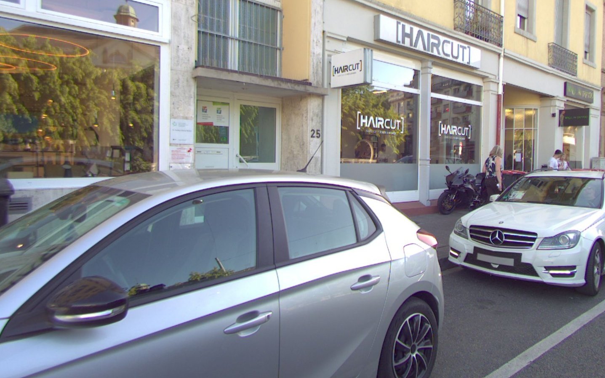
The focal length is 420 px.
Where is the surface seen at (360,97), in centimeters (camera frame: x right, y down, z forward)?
(220, -332, 1552)

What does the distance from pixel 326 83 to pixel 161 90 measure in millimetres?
3104

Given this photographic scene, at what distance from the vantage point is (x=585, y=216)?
483 centimetres

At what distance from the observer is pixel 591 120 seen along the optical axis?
16598 millimetres

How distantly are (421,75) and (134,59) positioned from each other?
20.7 feet

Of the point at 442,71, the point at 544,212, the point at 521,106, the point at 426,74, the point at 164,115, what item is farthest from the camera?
the point at 521,106

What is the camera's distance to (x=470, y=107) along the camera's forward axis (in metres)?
11.7

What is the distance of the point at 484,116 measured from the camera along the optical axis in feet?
38.3

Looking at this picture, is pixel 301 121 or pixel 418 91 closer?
pixel 301 121

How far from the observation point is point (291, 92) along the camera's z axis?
7.91 meters

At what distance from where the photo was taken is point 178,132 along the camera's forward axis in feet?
20.5

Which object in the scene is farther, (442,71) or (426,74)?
(442,71)

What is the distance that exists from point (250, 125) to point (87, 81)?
4.68 meters

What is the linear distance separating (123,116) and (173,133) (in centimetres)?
270

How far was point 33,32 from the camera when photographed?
19.1 ft

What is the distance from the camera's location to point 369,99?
15.8m

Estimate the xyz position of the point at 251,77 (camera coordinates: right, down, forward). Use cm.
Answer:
(-82, -171, 663)

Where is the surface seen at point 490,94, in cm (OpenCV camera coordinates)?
(540, -260, 1155)

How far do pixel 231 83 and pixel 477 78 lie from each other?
7.58 m

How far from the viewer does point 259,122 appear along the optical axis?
900 centimetres

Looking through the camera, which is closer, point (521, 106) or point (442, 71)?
point (442, 71)

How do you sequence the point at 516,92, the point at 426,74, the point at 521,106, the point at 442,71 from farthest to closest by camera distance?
the point at 521,106
the point at 516,92
the point at 442,71
the point at 426,74

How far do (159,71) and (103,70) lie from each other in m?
4.35
